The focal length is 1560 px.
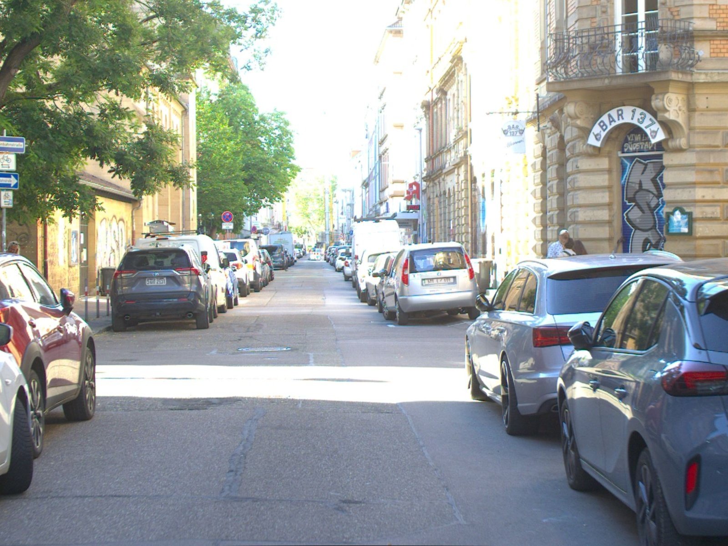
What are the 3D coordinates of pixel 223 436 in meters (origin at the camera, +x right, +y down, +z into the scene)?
(-1.12, 1.30, 12.50)

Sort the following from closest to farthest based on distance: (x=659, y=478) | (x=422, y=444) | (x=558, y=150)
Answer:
(x=659, y=478), (x=422, y=444), (x=558, y=150)

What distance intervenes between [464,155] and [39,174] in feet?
111

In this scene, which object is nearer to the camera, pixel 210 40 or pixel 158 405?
pixel 158 405

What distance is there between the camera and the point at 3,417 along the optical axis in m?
8.75

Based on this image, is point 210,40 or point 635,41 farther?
point 210,40

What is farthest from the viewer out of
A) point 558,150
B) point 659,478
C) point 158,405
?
point 558,150

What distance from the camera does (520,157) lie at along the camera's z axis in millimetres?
43414

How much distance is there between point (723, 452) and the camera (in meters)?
6.82

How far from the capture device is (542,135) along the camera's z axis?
34979mm

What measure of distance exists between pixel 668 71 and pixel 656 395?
23.7m

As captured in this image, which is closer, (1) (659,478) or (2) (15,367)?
(1) (659,478)

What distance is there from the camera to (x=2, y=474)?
8.72 m

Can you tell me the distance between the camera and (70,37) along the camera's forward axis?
2768cm

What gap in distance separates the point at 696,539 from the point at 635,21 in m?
25.1

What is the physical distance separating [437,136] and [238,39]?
140 feet

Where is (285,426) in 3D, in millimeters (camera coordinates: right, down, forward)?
(-661, 1291, 13202)

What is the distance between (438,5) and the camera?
7591 cm

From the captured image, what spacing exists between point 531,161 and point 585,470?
32.4m

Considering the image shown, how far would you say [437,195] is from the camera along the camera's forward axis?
76.8 meters

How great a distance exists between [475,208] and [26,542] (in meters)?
49.2

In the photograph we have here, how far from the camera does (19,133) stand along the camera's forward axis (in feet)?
94.8

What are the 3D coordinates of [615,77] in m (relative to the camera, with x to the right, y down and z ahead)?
(4.80, -3.70, 29.74)
